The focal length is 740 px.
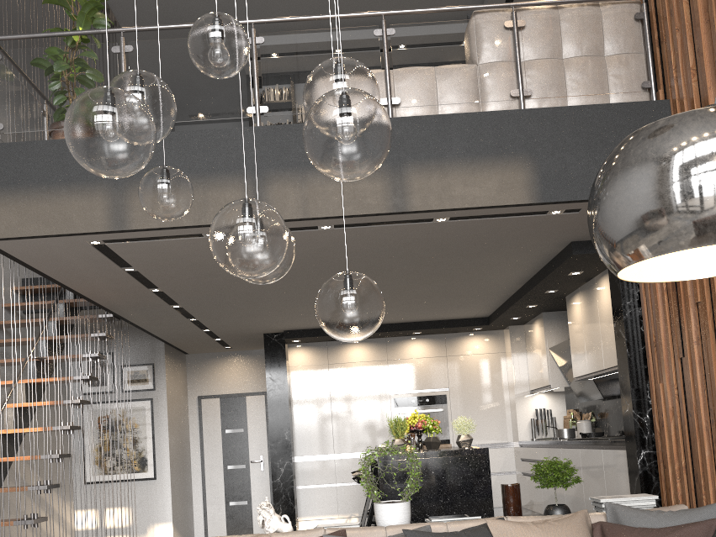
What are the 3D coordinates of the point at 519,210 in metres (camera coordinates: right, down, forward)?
(1.01, -0.35, 4.75)

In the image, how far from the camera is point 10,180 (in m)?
4.61

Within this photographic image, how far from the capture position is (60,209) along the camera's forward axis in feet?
15.0

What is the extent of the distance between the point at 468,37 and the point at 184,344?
227 inches

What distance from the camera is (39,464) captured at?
304 inches

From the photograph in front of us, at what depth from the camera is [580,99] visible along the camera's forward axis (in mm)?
4900

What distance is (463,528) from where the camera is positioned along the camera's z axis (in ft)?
12.3

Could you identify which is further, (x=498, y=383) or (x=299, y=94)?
(x=498, y=383)

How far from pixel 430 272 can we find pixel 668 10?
252 cm

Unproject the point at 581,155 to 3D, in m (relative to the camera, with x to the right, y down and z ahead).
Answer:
(1.37, -0.68, 4.70)

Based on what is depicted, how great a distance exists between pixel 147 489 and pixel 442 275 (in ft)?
15.4

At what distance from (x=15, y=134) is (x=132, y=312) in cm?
233

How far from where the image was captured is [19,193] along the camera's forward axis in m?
4.59

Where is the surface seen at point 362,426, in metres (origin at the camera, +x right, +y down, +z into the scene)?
(0.05, 1.94, 8.92)

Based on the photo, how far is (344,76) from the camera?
2.27 metres

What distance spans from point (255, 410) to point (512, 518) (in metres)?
6.61

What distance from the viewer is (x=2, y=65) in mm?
4872

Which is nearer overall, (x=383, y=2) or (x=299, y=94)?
(x=299, y=94)

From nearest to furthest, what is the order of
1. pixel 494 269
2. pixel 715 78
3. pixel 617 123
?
pixel 715 78, pixel 617 123, pixel 494 269

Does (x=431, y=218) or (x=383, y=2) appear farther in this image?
(x=383, y=2)

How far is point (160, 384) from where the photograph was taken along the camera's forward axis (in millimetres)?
8880

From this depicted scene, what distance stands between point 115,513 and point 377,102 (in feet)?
26.0

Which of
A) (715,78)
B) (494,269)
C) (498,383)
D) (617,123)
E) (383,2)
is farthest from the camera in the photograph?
(498,383)
